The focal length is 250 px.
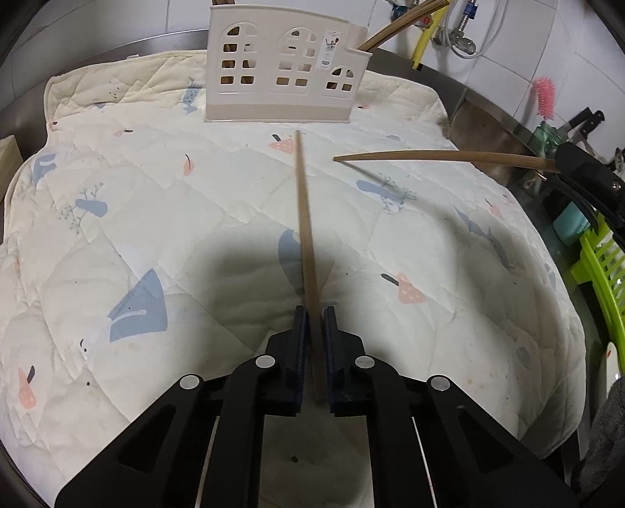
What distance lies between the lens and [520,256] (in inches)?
8.23

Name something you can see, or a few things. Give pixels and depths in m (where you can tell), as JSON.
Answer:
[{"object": "cream utensil holder", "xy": [281, 81], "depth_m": 0.223}, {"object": "quilted mat", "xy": [193, 217], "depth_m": 0.154}, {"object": "green rack", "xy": [604, 281]}]

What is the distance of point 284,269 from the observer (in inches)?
5.62

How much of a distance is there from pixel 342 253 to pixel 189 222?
10.5 centimetres

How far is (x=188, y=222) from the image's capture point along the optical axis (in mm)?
150

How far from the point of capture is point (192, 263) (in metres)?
0.133

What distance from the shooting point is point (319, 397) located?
103mm

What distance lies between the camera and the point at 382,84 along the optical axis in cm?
36.0

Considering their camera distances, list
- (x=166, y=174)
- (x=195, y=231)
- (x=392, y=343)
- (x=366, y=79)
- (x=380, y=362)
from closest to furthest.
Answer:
1. (x=380, y=362)
2. (x=392, y=343)
3. (x=195, y=231)
4. (x=166, y=174)
5. (x=366, y=79)

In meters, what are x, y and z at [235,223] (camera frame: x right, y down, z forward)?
(-0.051, -0.020, 0.157)

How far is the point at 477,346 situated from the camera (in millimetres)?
133

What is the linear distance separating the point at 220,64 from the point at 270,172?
143 mm

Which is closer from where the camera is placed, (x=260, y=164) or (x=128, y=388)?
(x=128, y=388)

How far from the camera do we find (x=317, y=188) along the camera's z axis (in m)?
0.195

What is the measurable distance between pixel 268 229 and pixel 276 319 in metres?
0.063

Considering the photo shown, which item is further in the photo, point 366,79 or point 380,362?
point 366,79

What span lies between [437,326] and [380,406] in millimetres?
101

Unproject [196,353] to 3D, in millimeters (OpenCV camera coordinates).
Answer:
(-57, 49, 104)
